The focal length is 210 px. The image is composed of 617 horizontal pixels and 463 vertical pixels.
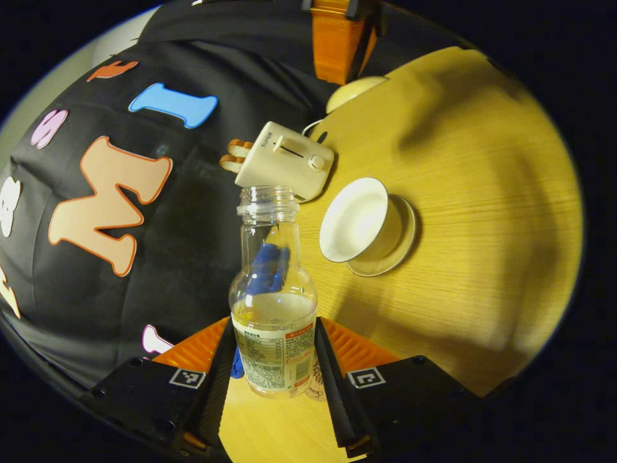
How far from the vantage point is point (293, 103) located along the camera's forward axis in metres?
0.513

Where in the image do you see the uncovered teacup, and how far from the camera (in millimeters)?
(357, 218), 188 millimeters

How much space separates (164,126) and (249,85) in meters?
0.290

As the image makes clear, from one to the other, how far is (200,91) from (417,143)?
636 mm

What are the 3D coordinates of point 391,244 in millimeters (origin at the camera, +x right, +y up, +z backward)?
(69, -11, -160)

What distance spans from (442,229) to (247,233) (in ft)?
0.479

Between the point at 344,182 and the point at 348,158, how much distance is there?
0.062 m

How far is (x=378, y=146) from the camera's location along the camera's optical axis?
27.0 centimetres

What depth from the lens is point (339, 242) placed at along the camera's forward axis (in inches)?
7.22

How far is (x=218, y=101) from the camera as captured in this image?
0.462 metres

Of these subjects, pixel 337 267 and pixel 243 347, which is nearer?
pixel 243 347

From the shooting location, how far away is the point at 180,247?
43.9 cm

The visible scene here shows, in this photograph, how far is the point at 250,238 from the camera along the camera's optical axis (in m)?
0.107

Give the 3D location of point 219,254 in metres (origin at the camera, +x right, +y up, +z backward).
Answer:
(-0.232, -0.068, -0.498)

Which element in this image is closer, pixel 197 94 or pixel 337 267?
pixel 337 267

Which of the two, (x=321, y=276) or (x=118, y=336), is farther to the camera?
(x=118, y=336)

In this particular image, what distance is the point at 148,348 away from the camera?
360 millimetres

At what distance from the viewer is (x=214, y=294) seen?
0.490 metres

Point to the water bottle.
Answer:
[272,309]
